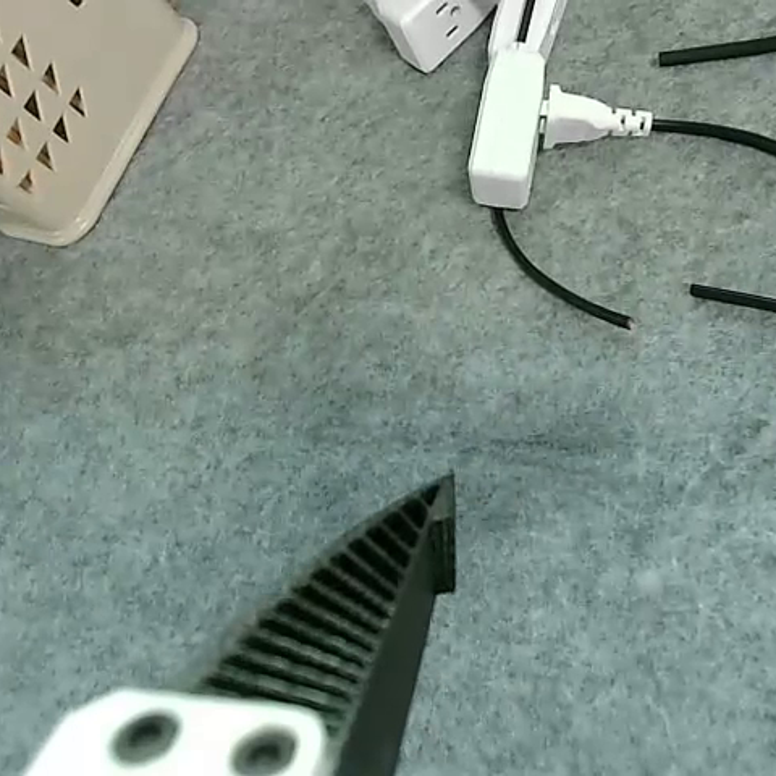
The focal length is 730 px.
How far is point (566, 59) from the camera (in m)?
0.29
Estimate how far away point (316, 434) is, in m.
0.26
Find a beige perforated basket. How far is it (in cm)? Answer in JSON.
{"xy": [52, 113], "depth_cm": 32.8}
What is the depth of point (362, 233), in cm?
29.4
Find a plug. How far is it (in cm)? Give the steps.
Pixel: (584, 113)
Opposite edges: (545, 117), (652, 117)
Size in the image = 652 − 545 = 107 px
Actual size ≈ 3.8 cm
Distance = focal length × actual size / size in the image = 730 × 3.8 / 107 = 25.9 cm
